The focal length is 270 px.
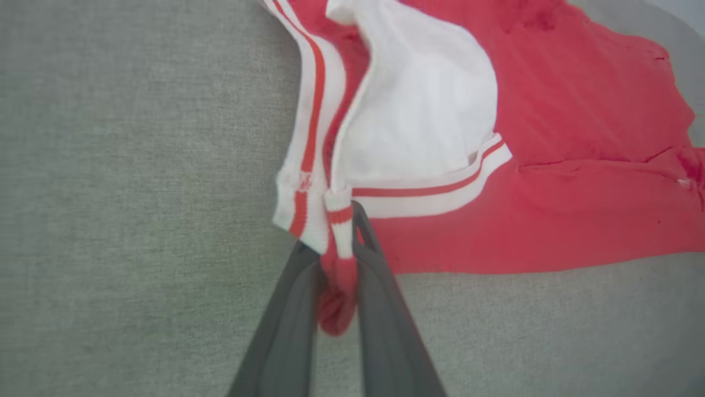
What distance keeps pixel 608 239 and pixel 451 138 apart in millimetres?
173

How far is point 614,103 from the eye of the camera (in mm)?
237

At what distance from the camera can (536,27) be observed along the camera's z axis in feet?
0.748

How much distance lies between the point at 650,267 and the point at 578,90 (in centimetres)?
17.0

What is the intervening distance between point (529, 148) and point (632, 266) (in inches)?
5.82

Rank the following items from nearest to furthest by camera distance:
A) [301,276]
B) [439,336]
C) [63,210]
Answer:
[301,276]
[63,210]
[439,336]

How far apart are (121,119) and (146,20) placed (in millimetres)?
61

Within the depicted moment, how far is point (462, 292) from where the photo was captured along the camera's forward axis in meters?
0.166

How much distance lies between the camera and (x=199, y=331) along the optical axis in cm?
12.3

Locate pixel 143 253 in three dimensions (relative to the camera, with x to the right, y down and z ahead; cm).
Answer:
(-9.7, 3.1, 12.3)

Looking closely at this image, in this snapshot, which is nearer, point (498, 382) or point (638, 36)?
point (498, 382)

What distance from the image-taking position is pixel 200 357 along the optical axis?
0.122 m

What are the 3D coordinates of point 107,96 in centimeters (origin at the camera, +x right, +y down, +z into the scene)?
(-12.4, -4.6, 13.2)

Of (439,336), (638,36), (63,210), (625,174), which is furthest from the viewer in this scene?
(638,36)

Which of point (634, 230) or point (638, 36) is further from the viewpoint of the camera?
point (638, 36)

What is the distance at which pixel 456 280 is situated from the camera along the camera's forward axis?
0.165 metres

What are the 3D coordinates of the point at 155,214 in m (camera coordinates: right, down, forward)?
(-0.094, 0.013, 0.127)

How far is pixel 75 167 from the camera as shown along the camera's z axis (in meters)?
0.122

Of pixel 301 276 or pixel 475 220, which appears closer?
pixel 301 276

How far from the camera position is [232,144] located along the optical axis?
143mm

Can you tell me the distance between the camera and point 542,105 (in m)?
0.209

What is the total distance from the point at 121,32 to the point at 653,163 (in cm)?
40.8

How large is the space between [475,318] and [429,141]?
0.118 metres
